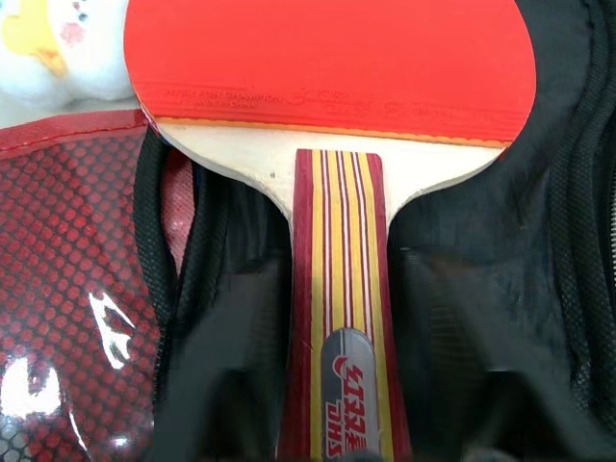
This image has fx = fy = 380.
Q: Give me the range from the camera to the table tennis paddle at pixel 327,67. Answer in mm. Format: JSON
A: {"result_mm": 117}
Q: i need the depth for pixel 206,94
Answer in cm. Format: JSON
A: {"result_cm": 10.8}
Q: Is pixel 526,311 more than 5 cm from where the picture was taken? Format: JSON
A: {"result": true}
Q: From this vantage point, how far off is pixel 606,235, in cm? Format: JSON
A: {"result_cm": 12.0}
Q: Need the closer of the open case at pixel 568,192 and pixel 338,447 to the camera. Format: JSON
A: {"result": "pixel 338,447"}
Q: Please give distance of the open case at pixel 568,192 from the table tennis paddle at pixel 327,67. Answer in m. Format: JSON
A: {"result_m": 0.092}
